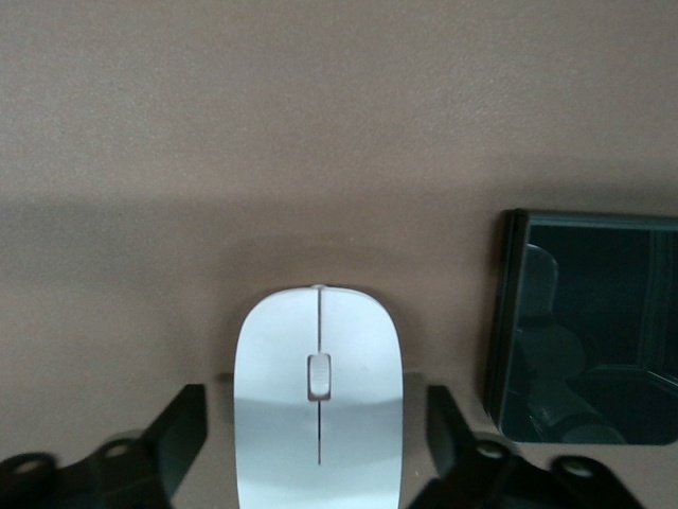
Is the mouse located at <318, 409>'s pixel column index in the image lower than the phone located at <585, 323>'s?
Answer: yes
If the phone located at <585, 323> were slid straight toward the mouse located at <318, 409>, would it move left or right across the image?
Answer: left
